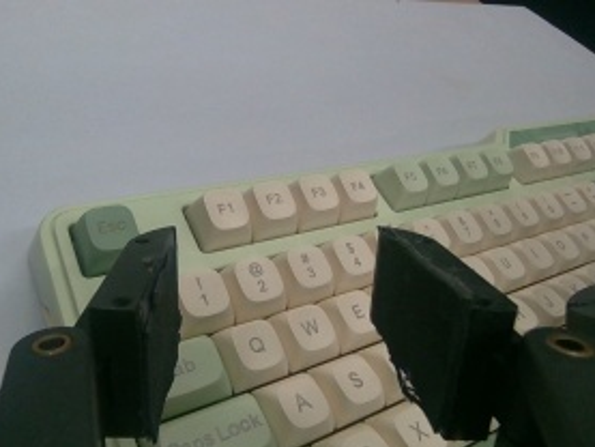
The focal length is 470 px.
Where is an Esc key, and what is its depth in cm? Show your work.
Position in the image: (104, 233)
Edges: (73, 249), (137, 228)
Size in the image = √((137 - 73)² + (249 - 228)²) = 67 px
Physical size ≈ 2.0 cm
Depth = focal length · physical size / size in the image = 470 · 2.0 / 67 = 14.0 cm
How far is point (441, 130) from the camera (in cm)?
30.0
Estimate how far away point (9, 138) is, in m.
0.204
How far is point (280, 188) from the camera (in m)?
0.163
